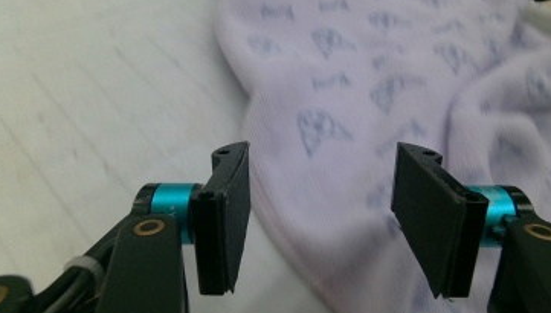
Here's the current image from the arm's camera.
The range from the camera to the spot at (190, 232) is 7.6 cm.
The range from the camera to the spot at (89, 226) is 12.1 cm.
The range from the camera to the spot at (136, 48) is 18.2 cm.
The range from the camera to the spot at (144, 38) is 18.8 cm.
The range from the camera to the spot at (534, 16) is 32.1 cm.
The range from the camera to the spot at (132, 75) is 16.9 cm.
